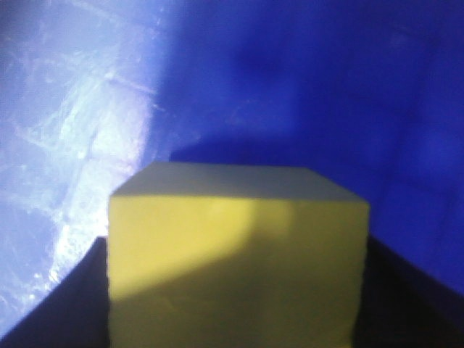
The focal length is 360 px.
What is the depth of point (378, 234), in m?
0.141
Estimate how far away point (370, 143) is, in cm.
13.9
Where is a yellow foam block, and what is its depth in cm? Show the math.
Location: (230, 257)
Edges: (109, 255), (364, 255)
Size in the image = 364 - 109 = 255 px
Physical size ≈ 5.6 cm
Distance = focal length * physical size / size in the image = 360 * 5.6 / 255 = 7.9 cm
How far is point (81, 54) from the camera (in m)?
0.134
